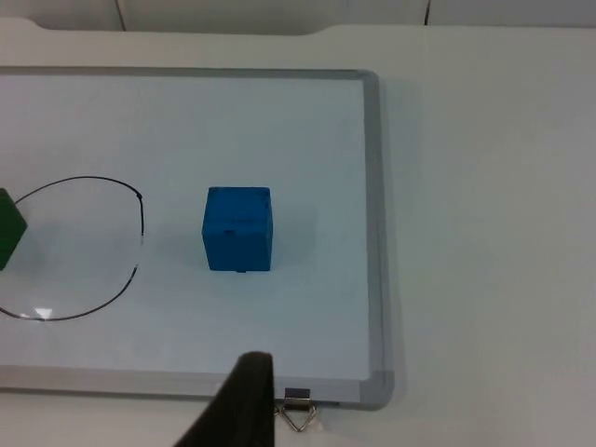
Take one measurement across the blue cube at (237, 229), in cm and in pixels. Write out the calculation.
Actual size ≈ 6.8 cm
Edge pixels: (237, 271), (238, 187)
Apparent size = √((238 − 237)² + (271 − 187)²) = 84 px
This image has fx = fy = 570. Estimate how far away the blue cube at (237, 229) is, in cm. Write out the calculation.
Distance = focal length × actual size ÷ apparent size = 570 × 6.8 ÷ 84 = 46.1 cm
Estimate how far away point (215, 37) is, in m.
0.71
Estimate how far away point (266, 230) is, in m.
0.42
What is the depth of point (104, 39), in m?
0.71
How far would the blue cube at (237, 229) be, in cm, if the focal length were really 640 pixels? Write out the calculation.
Distance = focal length × actual size ÷ apparent size = 640 × 6.8 ÷ 84 = 51.8 cm
